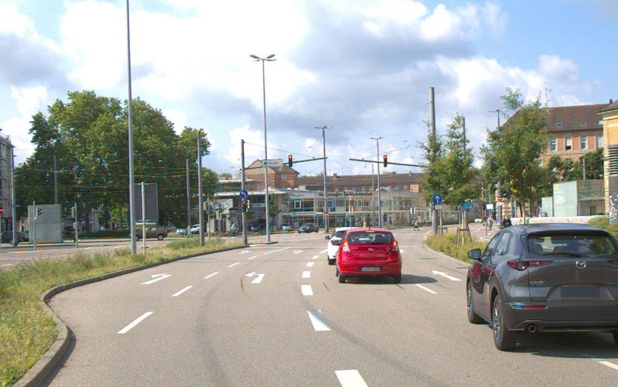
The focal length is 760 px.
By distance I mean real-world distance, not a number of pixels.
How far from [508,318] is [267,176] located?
54135mm

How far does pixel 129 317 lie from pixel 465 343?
6.13m

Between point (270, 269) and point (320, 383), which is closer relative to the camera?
point (320, 383)

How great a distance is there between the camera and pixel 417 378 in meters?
7.58

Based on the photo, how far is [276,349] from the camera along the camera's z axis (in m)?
9.52

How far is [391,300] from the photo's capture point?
1553 centimetres

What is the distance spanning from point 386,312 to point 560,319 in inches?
218

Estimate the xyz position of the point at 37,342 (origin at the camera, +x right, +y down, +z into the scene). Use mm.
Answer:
(-3206, 1683, 9177)

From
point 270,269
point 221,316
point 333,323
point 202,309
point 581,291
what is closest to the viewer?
point 581,291

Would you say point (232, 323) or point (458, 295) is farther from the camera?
point (458, 295)

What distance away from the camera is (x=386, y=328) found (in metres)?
11.3

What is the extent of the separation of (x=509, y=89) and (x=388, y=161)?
3160 cm

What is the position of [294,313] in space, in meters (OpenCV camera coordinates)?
(-0.26, 2.02, 13.32)

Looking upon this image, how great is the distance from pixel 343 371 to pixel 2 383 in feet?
10.8

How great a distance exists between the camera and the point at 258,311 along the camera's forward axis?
1386cm

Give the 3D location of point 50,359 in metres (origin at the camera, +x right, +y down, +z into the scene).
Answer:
(-2.83, 1.74, 8.49)

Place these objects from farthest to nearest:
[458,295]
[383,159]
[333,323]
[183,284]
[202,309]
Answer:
[383,159] → [183,284] → [458,295] → [202,309] → [333,323]

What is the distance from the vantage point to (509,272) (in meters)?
8.50

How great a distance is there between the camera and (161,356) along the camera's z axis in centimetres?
934

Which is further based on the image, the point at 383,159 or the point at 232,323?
the point at 383,159

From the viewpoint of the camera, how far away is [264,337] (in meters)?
10.6

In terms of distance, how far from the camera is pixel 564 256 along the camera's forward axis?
331 inches

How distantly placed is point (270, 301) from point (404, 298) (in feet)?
9.40
